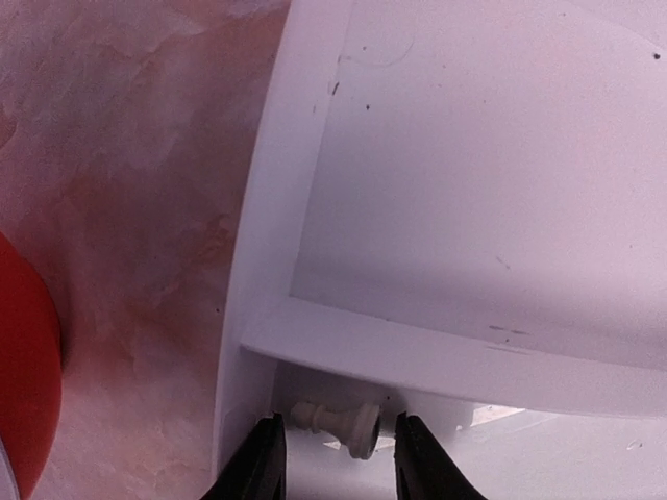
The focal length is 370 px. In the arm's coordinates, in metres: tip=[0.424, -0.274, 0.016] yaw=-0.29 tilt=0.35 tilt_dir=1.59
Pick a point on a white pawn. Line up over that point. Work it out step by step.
White pawn: at (355, 427)
Spot straight below the gripper: (339, 431)
Gap right in the image ≈ 0.005 m
Gap up in the image ≈ 0.001 m
Image right, in the arm's axes = (cos(yaw), sin(yaw)) = (cos(-0.29), sin(-0.29)) = (0.958, -0.286)
Image up, in the arm's axes = (-sin(yaw), cos(yaw)) = (0.286, 0.958)
Move = gap right × image right + gap up × image up = 0.005 × (0.958, -0.286) + 0.001 × (0.286, 0.958) = (0.005, 0.000) m
New position = tip + move = (0.424, -0.274) + (0.005, 0.000) = (0.429, -0.274) m
Distance to move = √(0.005² + 0.000²) = 0.005 m
Lined up before the move (within 0.02 m)? 0.005 < 0.02, so yes
